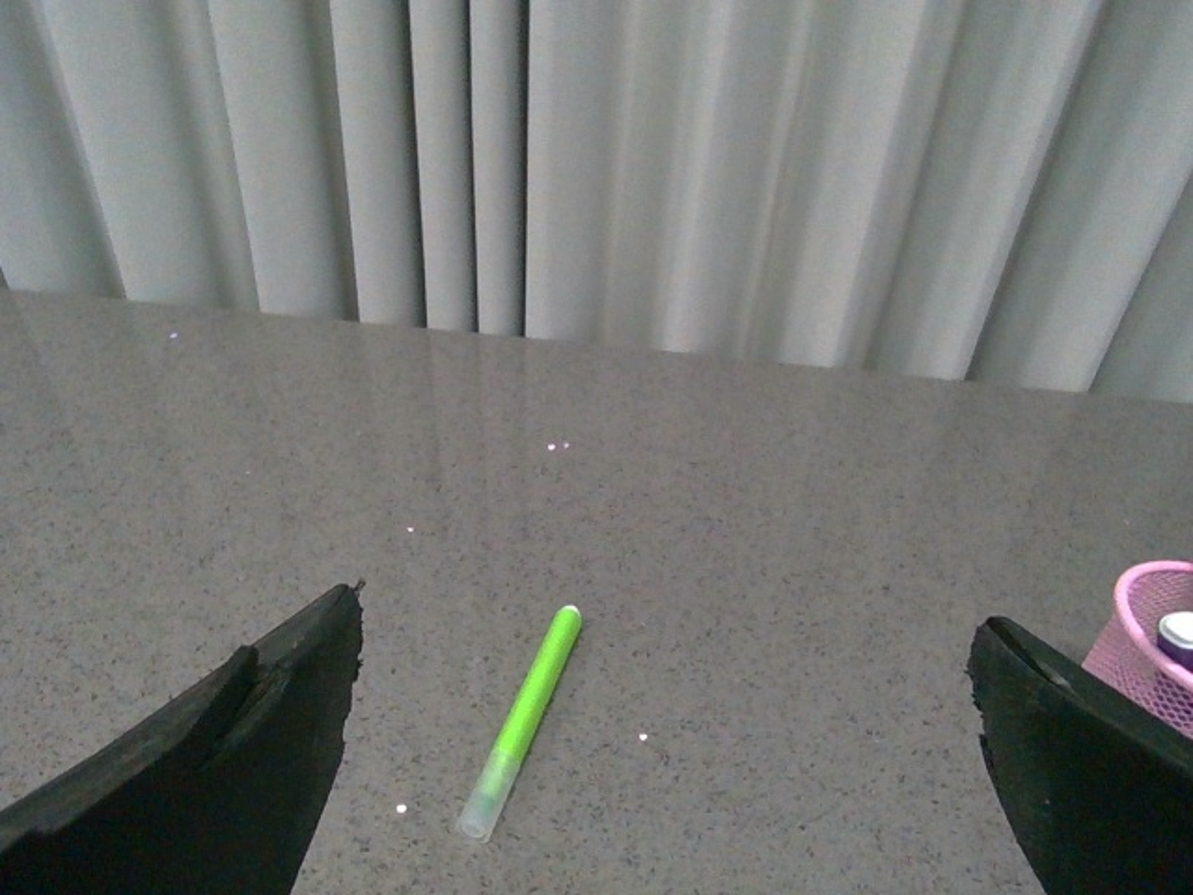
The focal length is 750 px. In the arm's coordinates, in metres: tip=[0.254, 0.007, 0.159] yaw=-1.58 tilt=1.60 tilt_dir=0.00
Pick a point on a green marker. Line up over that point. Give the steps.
Green marker: pixel (478, 819)
Going straight down, the gripper lands: below the image
Error right in the image ≈ -0.052 m
Error up in the image ≈ 0.125 m
Image right, in the arm's axes = (cos(yaw), sin(yaw)) = (cos(-1.58), sin(-1.58)) = (-0.009, -1.000)
Image up, in the arm's axes = (-sin(yaw), cos(yaw)) = (1.000, -0.009)
Move = error right × image right + error up × image up = -0.052 × (-0.009, -1.000) + 0.125 × (1.000, -0.009) = (0.125, 0.051) m
Goal = tip + move = (0.254, 0.007) + (0.125, 0.051) = (0.379, 0.058) m
Length of the move = √(0.125² + 0.051²) = 0.135 m
Lined up already (within 0.02 m)? 0.135 ≥ 0.02, so no
